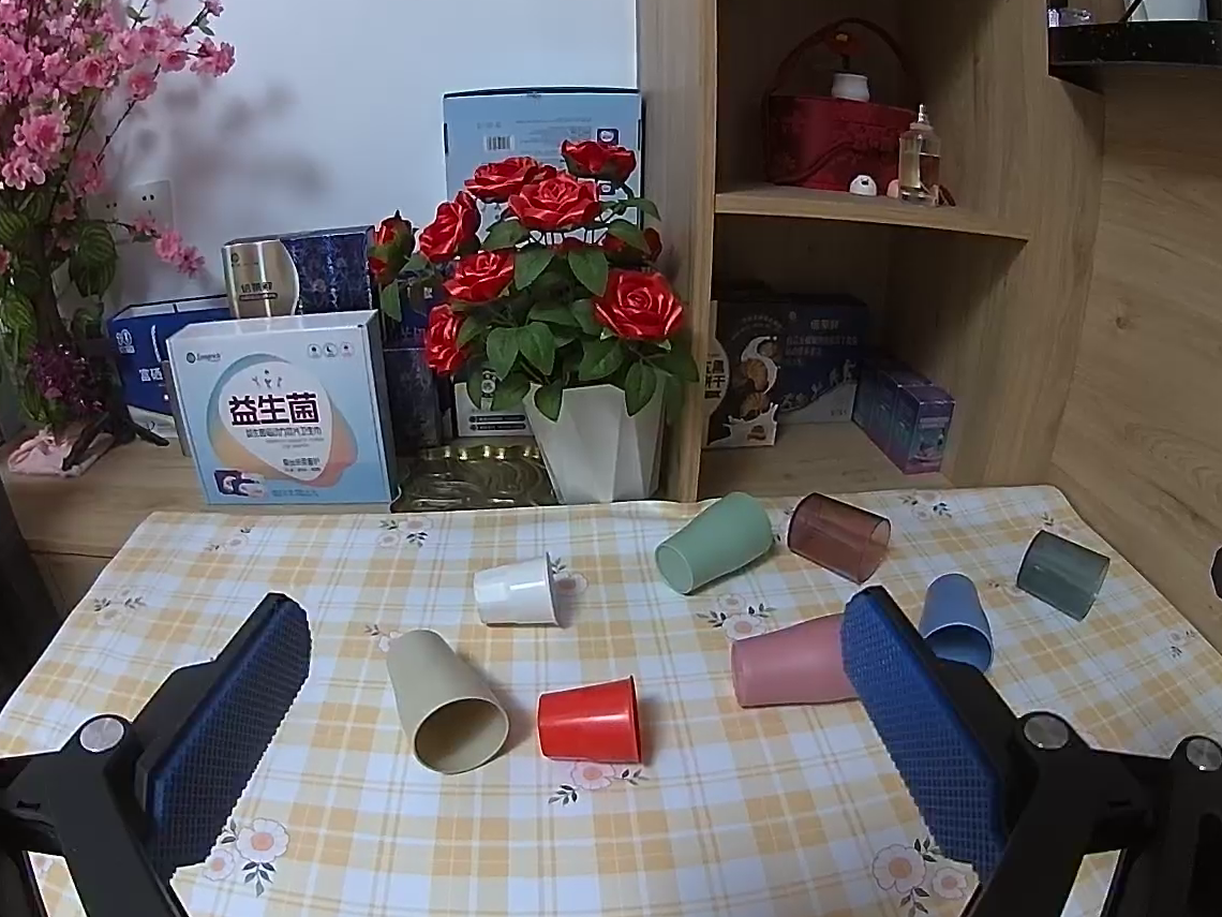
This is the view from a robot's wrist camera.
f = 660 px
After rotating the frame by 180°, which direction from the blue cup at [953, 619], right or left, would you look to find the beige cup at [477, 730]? Right.
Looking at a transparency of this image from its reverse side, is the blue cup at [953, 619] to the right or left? Left.
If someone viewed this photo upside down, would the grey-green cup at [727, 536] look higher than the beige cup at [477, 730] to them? No.
